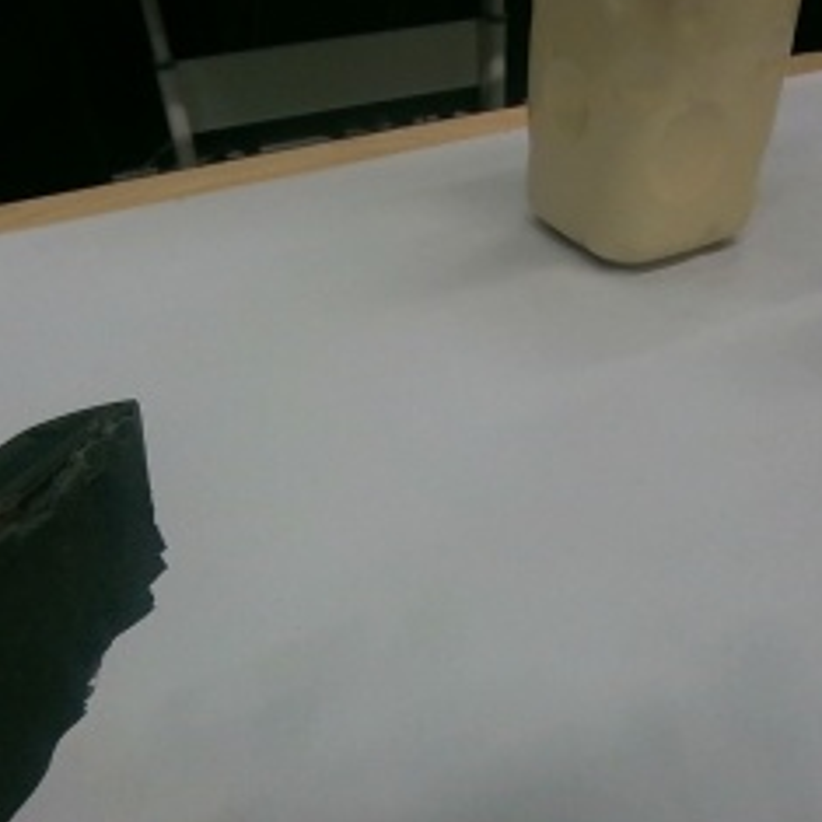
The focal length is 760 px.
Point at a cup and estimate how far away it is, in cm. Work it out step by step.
Location: (655, 120)
Edge pixels: (529, 125), (771, 125)
Span in pixels = 771 - 529 = 242 px
Real span: about 9.8 cm
Depth = focal length * real span / span in pixels = 760 * 9.8 / 242 = 30.8 cm
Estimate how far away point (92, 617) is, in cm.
7.6
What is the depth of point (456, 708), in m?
0.170
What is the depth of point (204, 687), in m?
0.176
